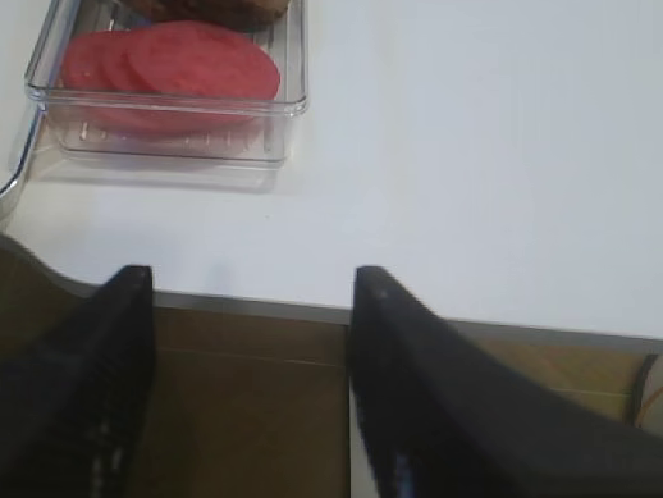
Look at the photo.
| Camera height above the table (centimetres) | 26.0 |
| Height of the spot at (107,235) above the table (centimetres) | 0.0 |
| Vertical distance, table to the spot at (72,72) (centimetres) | 3.0 |
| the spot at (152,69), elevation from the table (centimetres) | 3.6 |
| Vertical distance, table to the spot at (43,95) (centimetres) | 4.5 |
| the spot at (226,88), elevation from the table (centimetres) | 2.6 |
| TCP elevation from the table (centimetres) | 14.6 |
